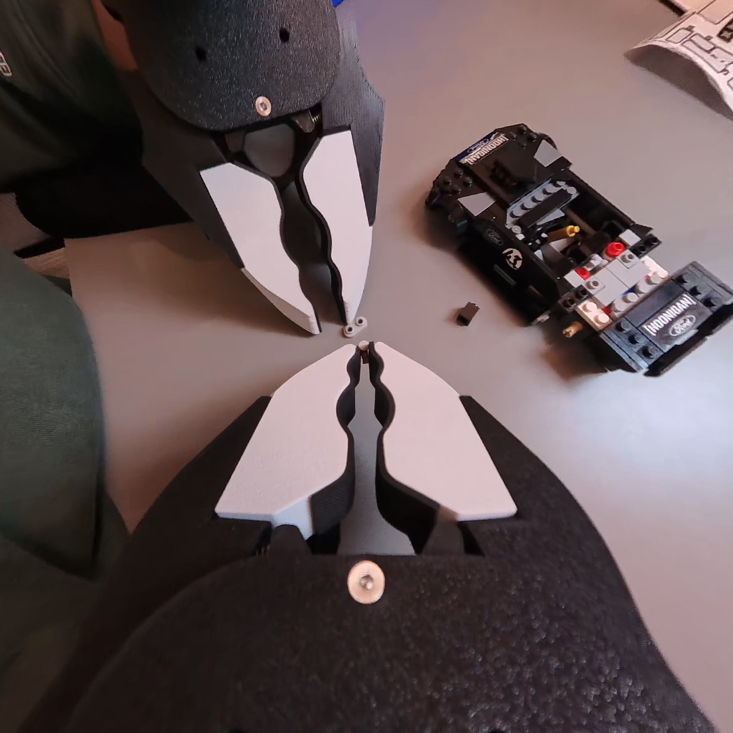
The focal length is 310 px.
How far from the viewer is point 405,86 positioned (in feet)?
0.777

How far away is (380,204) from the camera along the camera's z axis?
0.212 meters

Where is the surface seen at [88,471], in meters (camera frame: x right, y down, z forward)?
(-0.156, 0.059, 0.172)

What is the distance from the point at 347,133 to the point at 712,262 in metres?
0.220

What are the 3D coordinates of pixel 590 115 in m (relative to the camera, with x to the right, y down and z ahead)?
(0.156, -0.175, 0.214)

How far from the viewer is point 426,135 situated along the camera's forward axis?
0.223 m

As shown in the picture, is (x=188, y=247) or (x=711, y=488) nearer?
(x=711, y=488)

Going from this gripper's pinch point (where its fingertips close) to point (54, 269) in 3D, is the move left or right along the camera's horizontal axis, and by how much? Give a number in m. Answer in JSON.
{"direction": "left", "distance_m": 0.243}

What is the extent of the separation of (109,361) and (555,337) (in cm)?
27.8

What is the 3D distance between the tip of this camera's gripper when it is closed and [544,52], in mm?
280

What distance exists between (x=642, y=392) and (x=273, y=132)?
0.228m

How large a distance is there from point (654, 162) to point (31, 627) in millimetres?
413

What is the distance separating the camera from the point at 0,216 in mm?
293

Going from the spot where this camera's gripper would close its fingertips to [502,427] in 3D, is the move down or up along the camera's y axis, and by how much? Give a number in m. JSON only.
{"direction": "down", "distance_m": 0.025}

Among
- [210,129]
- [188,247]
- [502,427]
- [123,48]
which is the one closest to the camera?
[502,427]

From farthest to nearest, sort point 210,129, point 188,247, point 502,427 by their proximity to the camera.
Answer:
point 188,247 → point 210,129 → point 502,427

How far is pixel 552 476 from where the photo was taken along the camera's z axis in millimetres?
71

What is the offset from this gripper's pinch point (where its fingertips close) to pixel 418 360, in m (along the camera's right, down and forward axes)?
(0.031, 0.005, 0.038)

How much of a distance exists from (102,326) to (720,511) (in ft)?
1.206

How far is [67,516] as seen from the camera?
154mm

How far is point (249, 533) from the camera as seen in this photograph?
0.197 ft

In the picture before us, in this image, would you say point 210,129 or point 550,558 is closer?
point 550,558

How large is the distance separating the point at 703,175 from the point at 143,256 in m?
0.375

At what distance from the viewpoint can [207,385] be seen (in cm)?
19.0

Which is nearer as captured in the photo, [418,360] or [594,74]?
[418,360]

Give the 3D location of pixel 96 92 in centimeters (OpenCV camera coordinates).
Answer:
(-16.5, -16.7, 18.8)

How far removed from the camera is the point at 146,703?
0.126 feet
